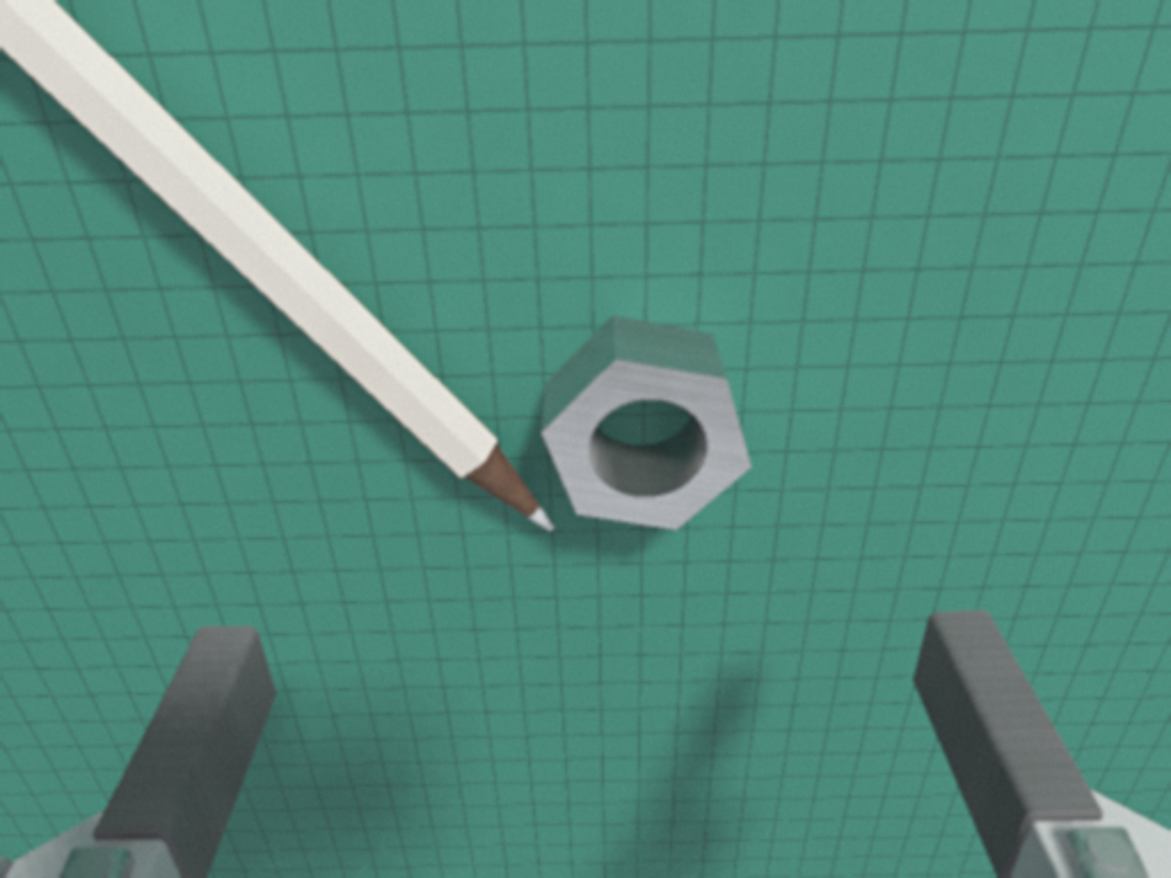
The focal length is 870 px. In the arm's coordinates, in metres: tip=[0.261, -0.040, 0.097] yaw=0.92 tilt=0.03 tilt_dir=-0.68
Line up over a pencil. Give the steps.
Pencil: pixel (252, 241)
Spot straight below the gripper: (589, 474)
Error right in the picture ≈ -0.052 m
Error up in the picture ≈ 0.053 m
Picture right, in the arm's axes = (cos(yaw), sin(yaw)) = (cos(0.92), sin(0.92)) = (0.606, 0.796)
Picture up, in the arm's axes = (-sin(yaw), cos(yaw)) = (-0.796, 0.606)
Move = error right × picture right + error up × picture up = -0.052 × (0.606, 0.796) + 0.053 × (-0.796, 0.606) = (-0.074, -0.009) m
Target = tip + move = (0.261, -0.040) + (-0.074, -0.009) = (0.187, -0.049) m
Distance to move = √((-0.074)² + (-0.009)²) = 0.075 m
Lined up before the move (within 0.02 m)? 0.075 ≥ 0.02, so no
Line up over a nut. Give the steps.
Nut: pixel (657, 467)
Spot straight below the gripper: (589, 474)
Error right in the picture ≈ 0.012 m
Error up in the picture ≈ 0.008 m
Picture right, in the arm's axes = (cos(yaw), sin(yaw)) = (cos(0.92), sin(0.92)) = (0.606, 0.796)
Picture up, in the arm's axes = (-sin(yaw), cos(yaw)) = (-0.796, 0.606)
Move = error right × picture right + error up × picture up = 0.012 × (0.606, 0.796) + 0.008 × (-0.796, 0.606) = (0.001, 0.014) m
Target = tip + move = (0.261, -0.040) + (0.001, 0.014) = (0.262, -0.026) m
Distance to move = √(0.001² + 0.014²) = 0.014 m
Lined up before the move (within 0.02 m)? 0.014 < 0.02, so yes
